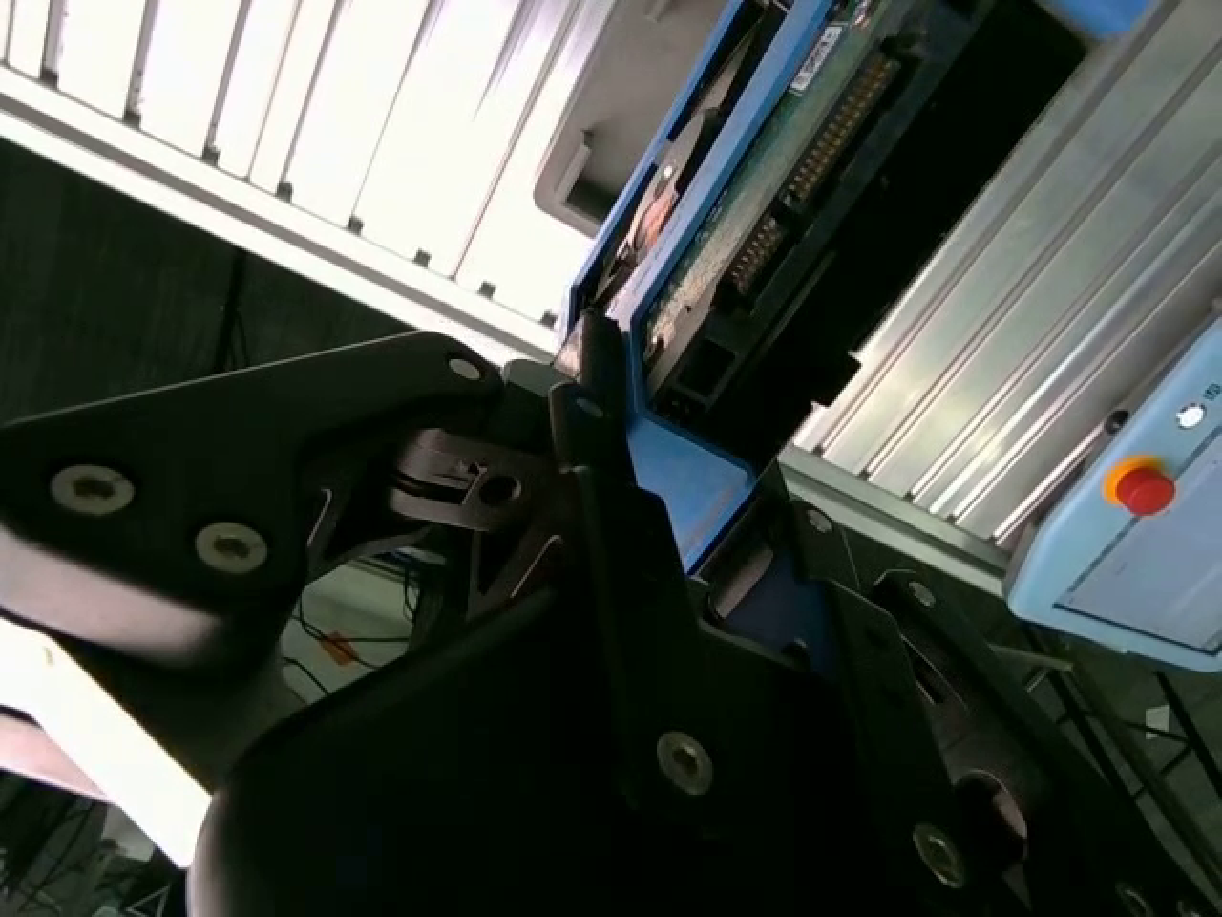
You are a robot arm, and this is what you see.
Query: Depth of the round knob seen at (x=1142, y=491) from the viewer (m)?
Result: 0.452 m
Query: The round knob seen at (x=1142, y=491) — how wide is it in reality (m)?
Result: 0.030 m
